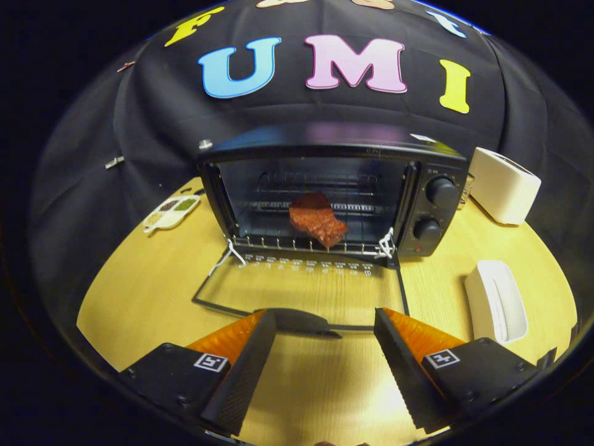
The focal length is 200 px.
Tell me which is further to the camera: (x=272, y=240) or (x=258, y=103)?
(x=258, y=103)

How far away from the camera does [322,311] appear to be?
22.4cm

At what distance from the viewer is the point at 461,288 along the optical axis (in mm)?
206

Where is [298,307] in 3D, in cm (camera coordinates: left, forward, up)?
(0.1, 23.4, -12.1)

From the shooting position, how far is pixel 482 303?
14.9cm

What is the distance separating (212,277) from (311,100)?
678 millimetres

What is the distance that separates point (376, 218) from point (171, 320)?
38.6 cm

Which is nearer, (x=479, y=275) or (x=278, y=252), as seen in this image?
(x=479, y=275)

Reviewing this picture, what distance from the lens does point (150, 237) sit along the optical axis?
1.396ft

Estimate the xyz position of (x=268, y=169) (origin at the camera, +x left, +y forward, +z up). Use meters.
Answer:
(0.060, 0.392, 0.123)

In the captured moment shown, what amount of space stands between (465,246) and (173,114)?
3.402 feet

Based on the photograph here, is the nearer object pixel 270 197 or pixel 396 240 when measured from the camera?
pixel 396 240

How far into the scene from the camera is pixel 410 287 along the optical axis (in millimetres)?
233

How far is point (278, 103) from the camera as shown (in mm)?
599

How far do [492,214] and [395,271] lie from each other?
0.34 m

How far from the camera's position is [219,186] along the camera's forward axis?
26.1 cm

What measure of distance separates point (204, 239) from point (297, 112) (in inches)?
22.27

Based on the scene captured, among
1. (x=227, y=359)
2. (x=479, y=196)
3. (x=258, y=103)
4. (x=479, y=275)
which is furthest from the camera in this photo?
(x=258, y=103)

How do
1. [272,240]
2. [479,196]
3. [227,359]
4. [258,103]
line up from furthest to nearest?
[258,103] > [479,196] > [272,240] > [227,359]

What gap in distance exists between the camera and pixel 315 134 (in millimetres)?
242

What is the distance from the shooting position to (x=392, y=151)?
0.18 m

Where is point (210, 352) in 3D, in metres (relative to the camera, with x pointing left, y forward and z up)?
(0.048, 0.078, -0.076)

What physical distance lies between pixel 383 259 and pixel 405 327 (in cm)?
16.4
